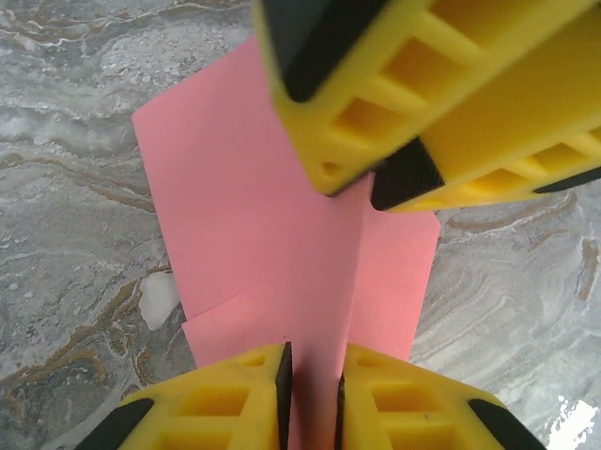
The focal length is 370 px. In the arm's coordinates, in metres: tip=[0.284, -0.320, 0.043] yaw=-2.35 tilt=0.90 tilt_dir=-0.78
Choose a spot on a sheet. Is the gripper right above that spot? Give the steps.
Sheet: pixel (263, 225)
Where the gripper would land: (310, 364)
Error right in the picture ~ -0.015 m
Error up in the picture ~ 0.047 m
Picture right, in the arm's axes = (cos(yaw), sin(yaw)) = (cos(-2.35), sin(-2.35)) = (-0.703, -0.711)
Picture up, in the arm's axes = (-sin(yaw), cos(yaw)) = (0.711, -0.703)
Move = error right * picture right + error up * picture up = -0.015 * (-0.703, -0.711) + 0.047 * (0.711, -0.703) = (0.044, -0.022) m
Goal = tip + move = (0.284, -0.320) + (0.044, -0.022) = (0.328, -0.342) m
Length of the move = sqrt(0.044**2 + (-0.022)**2) = 0.049 m
Lined up (within 0.02 m)? 0.049 >= 0.02, so no
